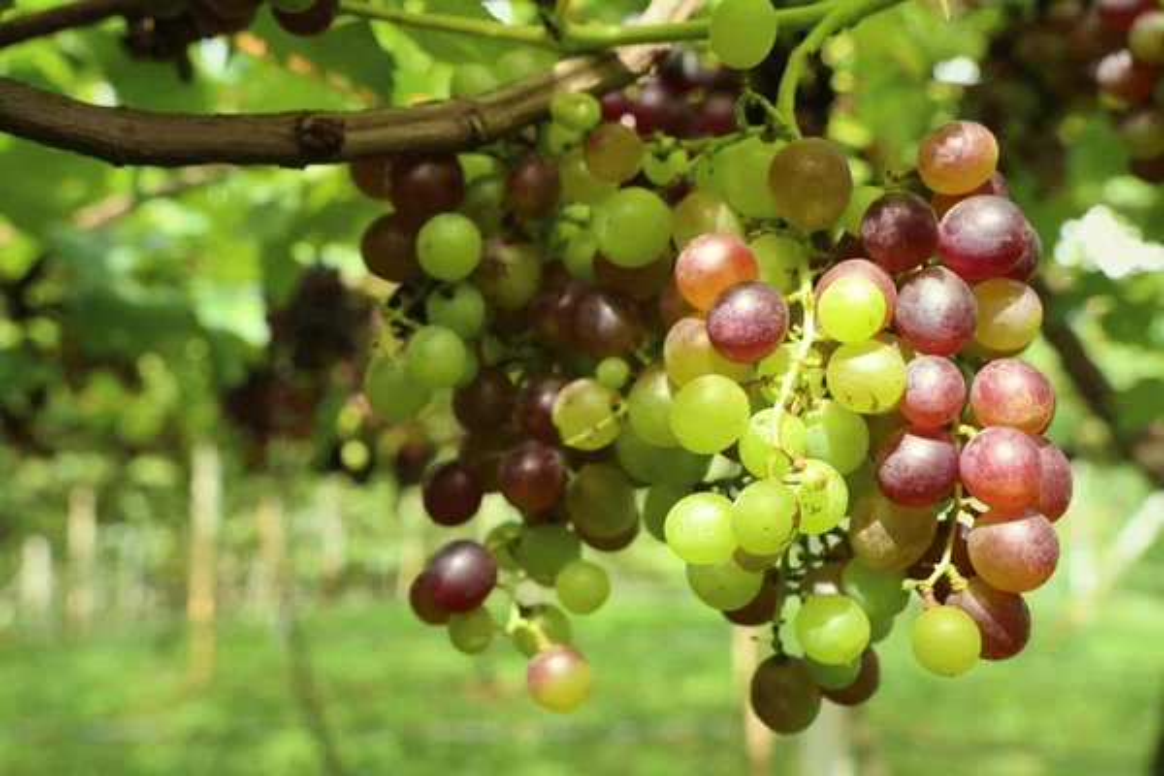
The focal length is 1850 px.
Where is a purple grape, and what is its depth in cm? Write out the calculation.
Pixel: (936, 311)
Endpoints: (926, 268), (945, 354)
Span in pixels = sqrt((945 - 926)^2 + (354 - 268)^2) = 88 px
True span: about 2.0 cm
Distance from the camera = focal length * true span / span in pixels = 1850 * 2.0 / 88 = 42.0 cm
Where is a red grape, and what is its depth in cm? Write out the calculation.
Pixel: (1013, 549)
Endpoints: (967, 540), (1058, 561)
Span in pixels = sqrt((1058 - 967)^2 + (561 - 540)^2) = 93 px
True span: about 2.1 cm
Distance from the camera = focal length * true span / span in pixels = 1850 * 2.1 / 93 = 41.8 cm
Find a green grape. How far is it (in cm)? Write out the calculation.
Pixel: (809, 183)
Endpoints: (806, 138), (815, 229)
Span in pixels = sqrt((815 - 806)^2 + (229 - 138)^2) = 91 px
True span: about 2.2 cm
Distance from the camera = focal length * true span / span in pixels = 1850 * 2.2 / 91 = 44.7 cm
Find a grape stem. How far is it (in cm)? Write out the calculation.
Pixel: (796, 357)
Endpoints: (769, 476), (811, 272)
Span in pixels = sqrt((811 - 769)^2 + (476 - 272)^2) = 208 px
True span: about 4.9 cm
Distance from the camera = focal length * true span / span in pixels = 1850 * 4.9 / 208 = 43.6 cm
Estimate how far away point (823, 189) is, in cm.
43.2
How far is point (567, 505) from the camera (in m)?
0.50
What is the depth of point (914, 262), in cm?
42.7
